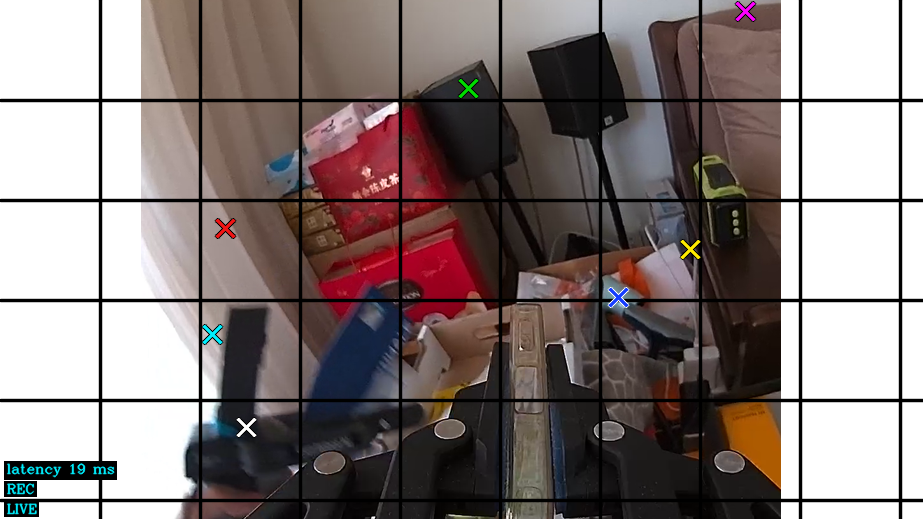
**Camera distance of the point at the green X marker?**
74.5 cm

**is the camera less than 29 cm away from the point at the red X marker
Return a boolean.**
false

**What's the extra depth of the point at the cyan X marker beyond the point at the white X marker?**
41.0 cm

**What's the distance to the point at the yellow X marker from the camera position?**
68.5 cm

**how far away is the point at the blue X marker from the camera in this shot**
67.8 cm

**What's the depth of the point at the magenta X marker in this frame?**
59.3 cm

